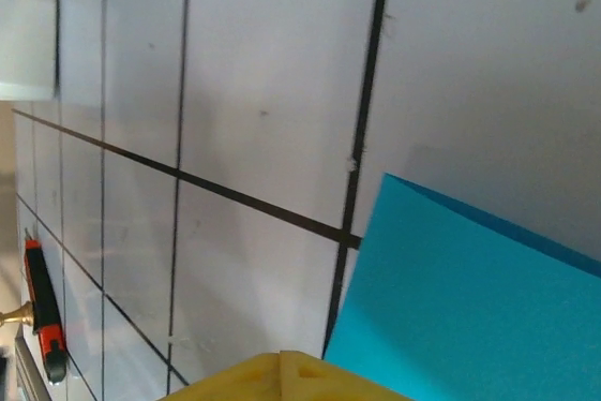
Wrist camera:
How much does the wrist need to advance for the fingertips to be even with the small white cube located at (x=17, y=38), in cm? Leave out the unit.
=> 26.3
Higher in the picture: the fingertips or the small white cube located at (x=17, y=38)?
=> the small white cube located at (x=17, y=38)
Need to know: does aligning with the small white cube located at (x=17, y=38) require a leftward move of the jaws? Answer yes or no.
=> yes
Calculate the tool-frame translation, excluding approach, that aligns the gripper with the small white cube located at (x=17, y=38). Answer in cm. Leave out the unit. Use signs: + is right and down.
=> (-18.6, -5.4)
